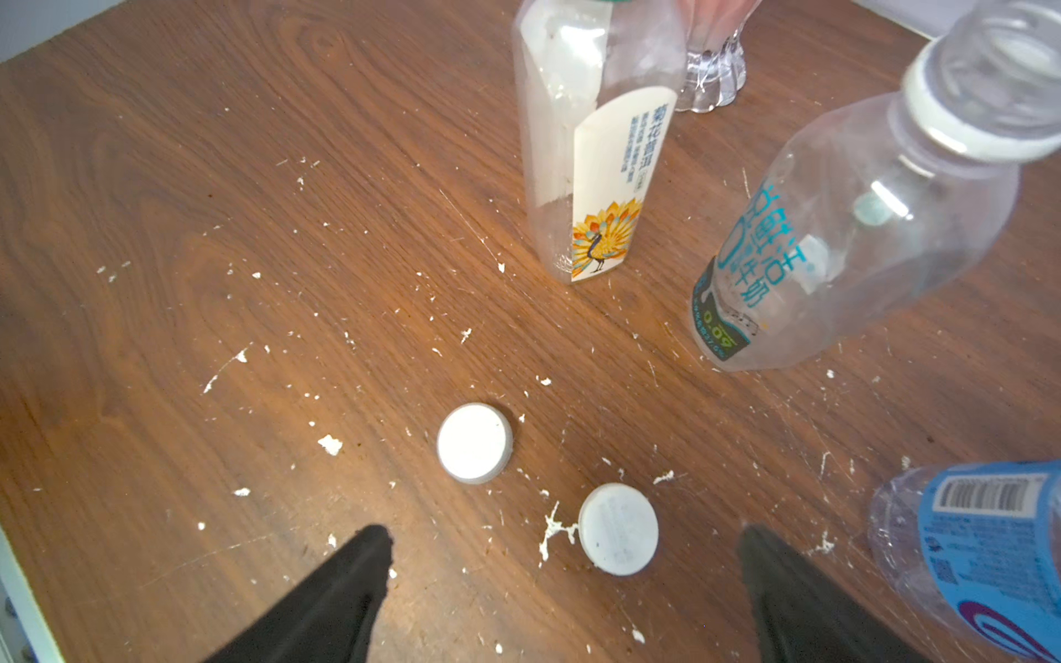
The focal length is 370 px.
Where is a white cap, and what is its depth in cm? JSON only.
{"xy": [616, 516], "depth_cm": 19.5}
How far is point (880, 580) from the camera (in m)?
0.197
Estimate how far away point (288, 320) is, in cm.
24.0
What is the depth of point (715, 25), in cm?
26.1
